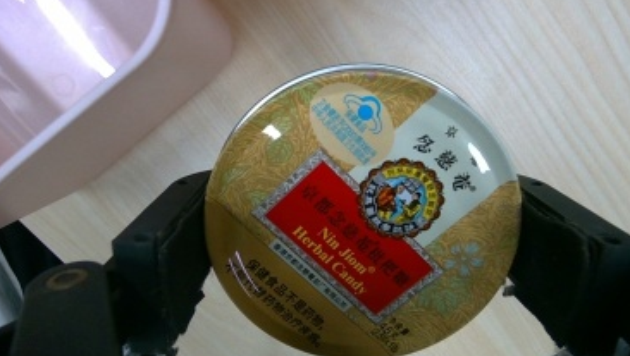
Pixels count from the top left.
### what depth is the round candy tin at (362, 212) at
~7.1 cm.

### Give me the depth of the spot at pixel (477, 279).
~7.5 cm.

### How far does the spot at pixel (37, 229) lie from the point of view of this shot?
~24.0 cm.

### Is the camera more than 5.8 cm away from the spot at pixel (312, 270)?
Yes.

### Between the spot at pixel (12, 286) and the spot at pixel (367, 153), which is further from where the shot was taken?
The spot at pixel (12, 286).

